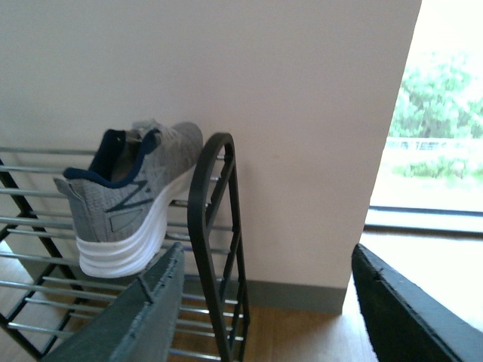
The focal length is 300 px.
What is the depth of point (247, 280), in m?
0.716
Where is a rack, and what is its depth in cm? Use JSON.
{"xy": [38, 241], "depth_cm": 74.4}
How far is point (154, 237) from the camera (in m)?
0.328
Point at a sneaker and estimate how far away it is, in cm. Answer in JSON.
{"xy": [141, 167], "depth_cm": 30.0}
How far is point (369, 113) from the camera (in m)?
0.445
